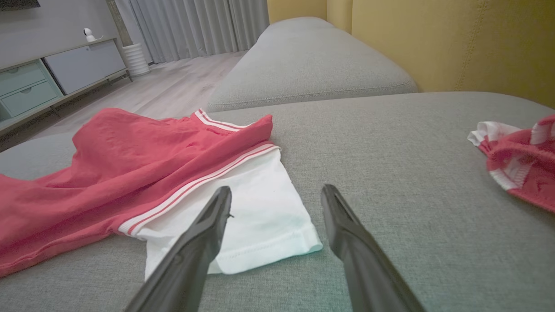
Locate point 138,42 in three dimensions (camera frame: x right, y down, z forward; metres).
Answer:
(-1.957, -1.597, 3.160)

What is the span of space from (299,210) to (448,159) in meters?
0.155

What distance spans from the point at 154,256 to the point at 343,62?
63.6 cm

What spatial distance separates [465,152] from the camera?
218mm

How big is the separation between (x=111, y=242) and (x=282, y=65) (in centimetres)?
61.6

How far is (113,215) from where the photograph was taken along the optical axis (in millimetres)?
186

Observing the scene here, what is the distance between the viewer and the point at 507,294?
0.379 ft

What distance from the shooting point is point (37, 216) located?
172 mm

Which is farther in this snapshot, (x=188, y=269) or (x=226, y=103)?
(x=226, y=103)

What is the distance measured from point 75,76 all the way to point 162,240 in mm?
2636

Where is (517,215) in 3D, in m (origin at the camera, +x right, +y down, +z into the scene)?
(0.174, 0.043, 0.153)

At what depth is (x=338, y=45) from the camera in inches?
33.11

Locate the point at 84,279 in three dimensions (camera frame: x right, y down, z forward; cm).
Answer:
(-14.5, 9.2, 15.1)

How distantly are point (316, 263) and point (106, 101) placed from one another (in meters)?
2.637

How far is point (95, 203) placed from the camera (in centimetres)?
18.8

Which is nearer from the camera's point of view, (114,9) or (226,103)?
(226,103)

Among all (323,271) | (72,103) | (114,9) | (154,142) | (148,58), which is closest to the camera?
(323,271)

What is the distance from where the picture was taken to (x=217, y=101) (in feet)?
1.945

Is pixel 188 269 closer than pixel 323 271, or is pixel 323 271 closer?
pixel 188 269

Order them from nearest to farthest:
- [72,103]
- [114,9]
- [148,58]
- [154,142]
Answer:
[154,142] < [72,103] < [114,9] < [148,58]

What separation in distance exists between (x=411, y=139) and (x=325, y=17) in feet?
8.583

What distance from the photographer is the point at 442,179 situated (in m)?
0.190

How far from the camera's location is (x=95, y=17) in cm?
253.3
